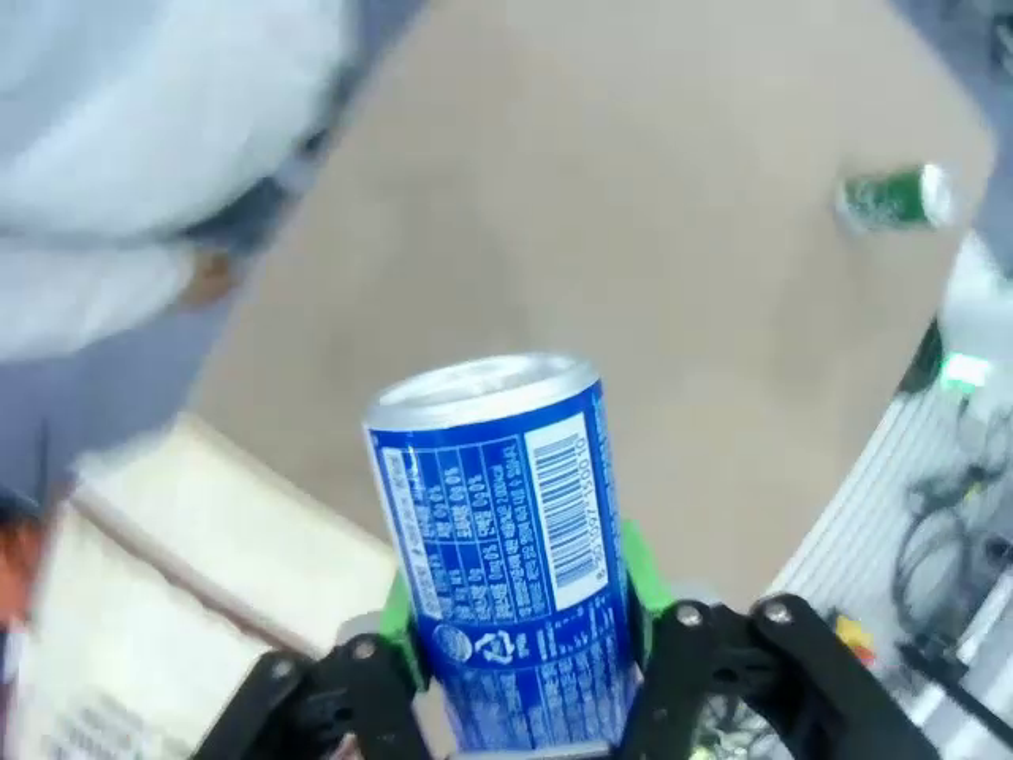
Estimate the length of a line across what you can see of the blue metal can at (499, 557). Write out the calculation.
Physical span ≈ 4.6 cm
Endpoints: (402, 571), (621, 541)
Span in the image = sqrt((621 - 402)^2 + (571 - 541)^2) = 221 px
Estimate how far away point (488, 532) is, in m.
0.104
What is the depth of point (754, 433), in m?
0.494
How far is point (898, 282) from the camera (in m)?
0.455
